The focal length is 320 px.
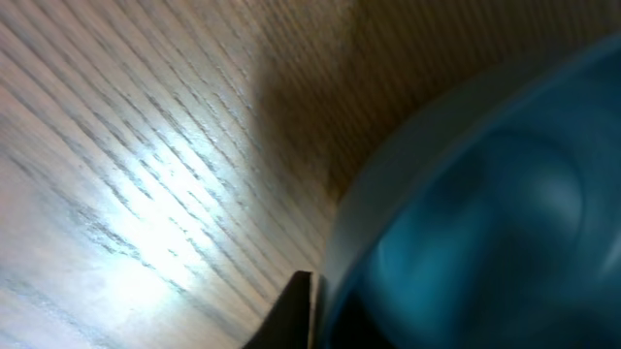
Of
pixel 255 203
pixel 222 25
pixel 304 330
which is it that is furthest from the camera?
pixel 255 203

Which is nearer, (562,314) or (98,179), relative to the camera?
(98,179)

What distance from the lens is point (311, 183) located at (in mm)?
119

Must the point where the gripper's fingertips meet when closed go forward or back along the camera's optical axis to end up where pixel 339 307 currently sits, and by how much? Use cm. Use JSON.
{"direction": "back", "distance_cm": 2.6}

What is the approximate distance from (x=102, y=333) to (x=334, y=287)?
4.48 inches

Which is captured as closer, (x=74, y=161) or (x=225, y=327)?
(x=74, y=161)

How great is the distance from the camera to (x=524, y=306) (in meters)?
0.145

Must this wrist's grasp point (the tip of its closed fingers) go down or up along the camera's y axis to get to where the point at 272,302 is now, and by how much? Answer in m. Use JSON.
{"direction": "down", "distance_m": 0.021}

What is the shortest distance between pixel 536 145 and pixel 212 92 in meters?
0.120

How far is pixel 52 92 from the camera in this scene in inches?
3.86

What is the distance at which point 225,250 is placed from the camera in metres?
0.124

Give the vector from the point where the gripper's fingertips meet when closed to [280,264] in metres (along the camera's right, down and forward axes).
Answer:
(-0.012, 0.003, 0.034)

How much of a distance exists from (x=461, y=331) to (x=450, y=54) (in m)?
0.120

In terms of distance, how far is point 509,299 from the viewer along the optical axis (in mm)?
144

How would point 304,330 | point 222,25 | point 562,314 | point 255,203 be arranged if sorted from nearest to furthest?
point 304,330 < point 222,25 < point 255,203 < point 562,314

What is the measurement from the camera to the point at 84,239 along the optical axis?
11.5cm

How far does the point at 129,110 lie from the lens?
102 millimetres

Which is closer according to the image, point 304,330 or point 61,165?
point 304,330

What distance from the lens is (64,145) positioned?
104 millimetres

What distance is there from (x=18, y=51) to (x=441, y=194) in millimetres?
146

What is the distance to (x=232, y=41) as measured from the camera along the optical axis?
0.100 meters

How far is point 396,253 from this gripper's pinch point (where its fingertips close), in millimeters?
45

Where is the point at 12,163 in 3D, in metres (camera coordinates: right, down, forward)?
(-0.100, -0.004, 0.103)

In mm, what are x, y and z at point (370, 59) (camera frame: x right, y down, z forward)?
(19, -39, 107)

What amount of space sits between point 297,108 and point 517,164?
8.7cm

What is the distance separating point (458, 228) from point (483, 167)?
1.04 inches

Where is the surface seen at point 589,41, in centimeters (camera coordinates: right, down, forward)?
(10.1, -4.9, 11.4)
